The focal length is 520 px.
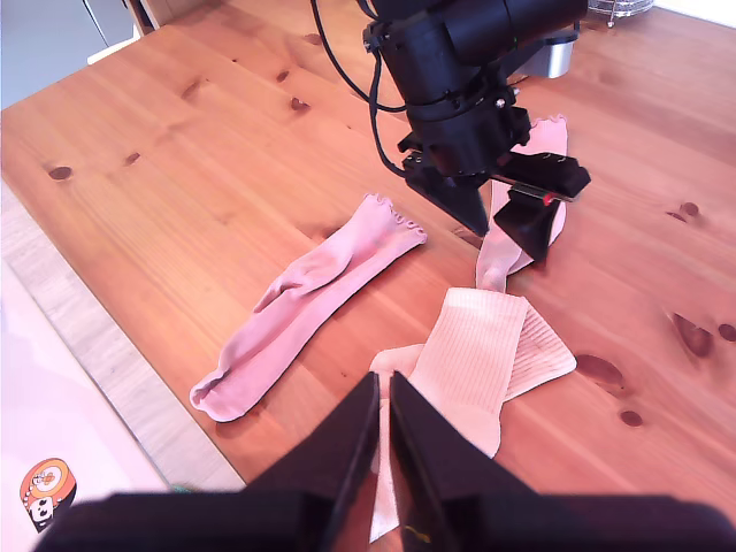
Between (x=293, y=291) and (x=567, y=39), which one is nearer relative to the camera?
(x=567, y=39)

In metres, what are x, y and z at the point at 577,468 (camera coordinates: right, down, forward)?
(0.136, 0.127, 0.351)

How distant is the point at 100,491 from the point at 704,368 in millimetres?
437

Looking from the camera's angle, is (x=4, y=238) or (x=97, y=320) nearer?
(x=97, y=320)

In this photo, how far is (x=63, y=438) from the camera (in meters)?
0.39

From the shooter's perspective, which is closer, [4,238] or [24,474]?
[24,474]

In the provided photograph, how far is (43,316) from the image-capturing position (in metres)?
0.47

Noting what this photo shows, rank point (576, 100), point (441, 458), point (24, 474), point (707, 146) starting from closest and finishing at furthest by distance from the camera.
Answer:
point (441, 458) < point (24, 474) < point (707, 146) < point (576, 100)

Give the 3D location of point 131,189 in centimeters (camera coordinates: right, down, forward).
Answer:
(-27.1, -9.9, 57.9)

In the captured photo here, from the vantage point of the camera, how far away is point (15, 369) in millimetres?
431

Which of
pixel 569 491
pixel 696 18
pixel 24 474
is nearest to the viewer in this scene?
pixel 569 491

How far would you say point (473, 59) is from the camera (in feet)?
0.98

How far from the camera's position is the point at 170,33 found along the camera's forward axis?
2.578ft

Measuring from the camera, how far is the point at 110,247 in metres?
0.53

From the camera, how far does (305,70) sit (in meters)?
0.68

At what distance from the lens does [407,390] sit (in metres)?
0.12

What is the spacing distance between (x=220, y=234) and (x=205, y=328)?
111mm

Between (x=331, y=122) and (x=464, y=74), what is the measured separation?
327mm

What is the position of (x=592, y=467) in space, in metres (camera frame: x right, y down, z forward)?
(0.145, 0.126, 0.350)

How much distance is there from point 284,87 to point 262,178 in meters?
0.17

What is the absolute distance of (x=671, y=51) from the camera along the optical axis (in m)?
0.62

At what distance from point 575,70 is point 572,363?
396 millimetres

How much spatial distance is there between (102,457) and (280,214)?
0.27 meters
